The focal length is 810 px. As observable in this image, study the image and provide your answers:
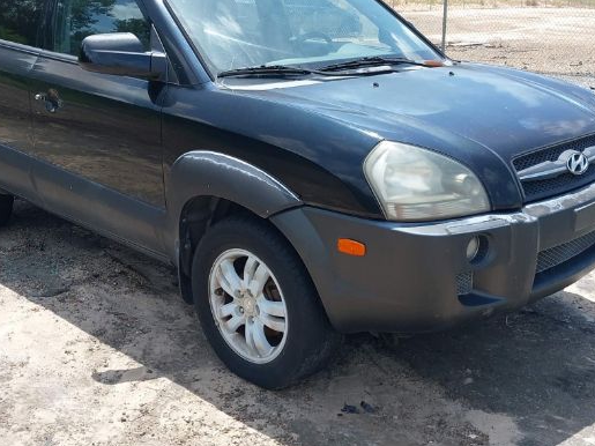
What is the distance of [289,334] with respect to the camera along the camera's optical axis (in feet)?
10.3

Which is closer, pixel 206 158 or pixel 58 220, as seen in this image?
pixel 206 158

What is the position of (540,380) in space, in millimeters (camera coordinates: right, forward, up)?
(1040, 3445, -676)

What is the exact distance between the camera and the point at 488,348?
374cm

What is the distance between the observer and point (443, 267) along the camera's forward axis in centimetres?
279

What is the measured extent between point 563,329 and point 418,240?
1549 millimetres

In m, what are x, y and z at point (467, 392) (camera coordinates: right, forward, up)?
(0.71, 3.37, -0.71)

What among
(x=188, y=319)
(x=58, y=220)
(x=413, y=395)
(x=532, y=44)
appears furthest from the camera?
(x=532, y=44)

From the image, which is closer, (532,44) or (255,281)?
(255,281)

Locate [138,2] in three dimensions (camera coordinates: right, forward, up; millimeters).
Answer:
(-737, 3738, 1019)

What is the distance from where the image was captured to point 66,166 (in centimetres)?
422

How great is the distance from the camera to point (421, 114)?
310cm

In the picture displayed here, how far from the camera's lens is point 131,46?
3.47 meters

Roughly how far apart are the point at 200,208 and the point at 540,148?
1.43 metres

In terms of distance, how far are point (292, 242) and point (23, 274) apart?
2.35 m

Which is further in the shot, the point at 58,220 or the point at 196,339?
the point at 58,220

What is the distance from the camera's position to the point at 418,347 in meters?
3.75

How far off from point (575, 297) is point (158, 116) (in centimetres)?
241

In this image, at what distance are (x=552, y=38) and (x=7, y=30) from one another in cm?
1933

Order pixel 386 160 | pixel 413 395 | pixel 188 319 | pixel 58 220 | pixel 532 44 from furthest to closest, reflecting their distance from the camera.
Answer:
pixel 532 44
pixel 58 220
pixel 188 319
pixel 413 395
pixel 386 160

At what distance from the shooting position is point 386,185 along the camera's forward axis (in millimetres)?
2805

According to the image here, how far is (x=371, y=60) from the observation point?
12.8 feet

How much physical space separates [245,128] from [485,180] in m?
0.96
